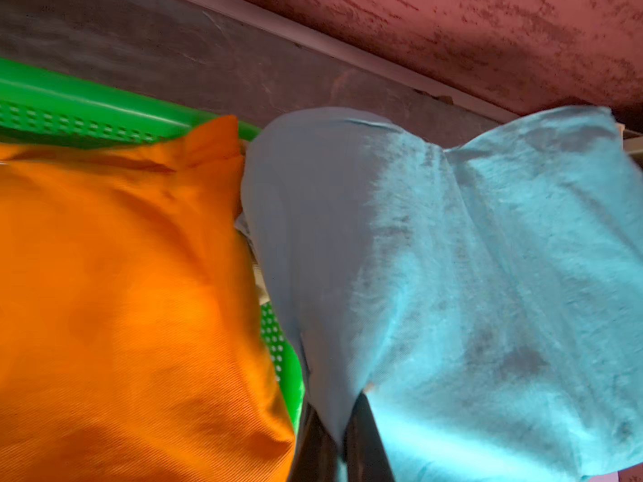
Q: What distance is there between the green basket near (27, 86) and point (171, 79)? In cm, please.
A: Around 13.0 cm.
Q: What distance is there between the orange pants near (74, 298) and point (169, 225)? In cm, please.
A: Around 6.4 cm.
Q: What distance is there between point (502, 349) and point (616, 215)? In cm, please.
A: Around 18.8 cm.
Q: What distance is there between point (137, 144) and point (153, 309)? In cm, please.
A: Around 10.3 cm.
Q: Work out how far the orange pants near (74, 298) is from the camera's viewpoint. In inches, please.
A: Its depth is about 7.5 in.
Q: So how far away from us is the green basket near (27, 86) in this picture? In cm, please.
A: Maybe 17.2 cm.
